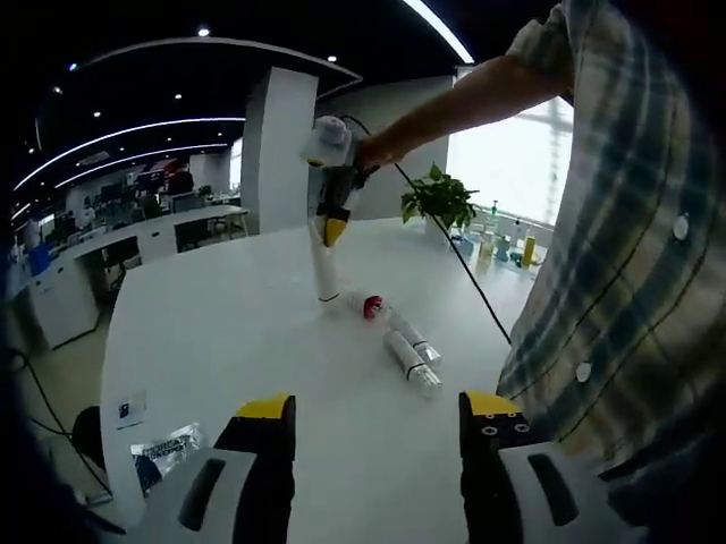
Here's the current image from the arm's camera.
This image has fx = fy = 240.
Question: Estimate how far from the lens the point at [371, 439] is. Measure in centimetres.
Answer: About 22.5 centimetres

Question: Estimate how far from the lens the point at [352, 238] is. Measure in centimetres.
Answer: About 104.9 centimetres

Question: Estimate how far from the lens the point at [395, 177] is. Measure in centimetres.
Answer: About 274.3 centimetres

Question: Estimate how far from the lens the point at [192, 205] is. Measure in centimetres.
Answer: About 242.7 centimetres

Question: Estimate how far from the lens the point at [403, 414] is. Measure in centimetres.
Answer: About 26.1 centimetres

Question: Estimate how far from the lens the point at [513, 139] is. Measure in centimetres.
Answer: About 180.5 centimetres

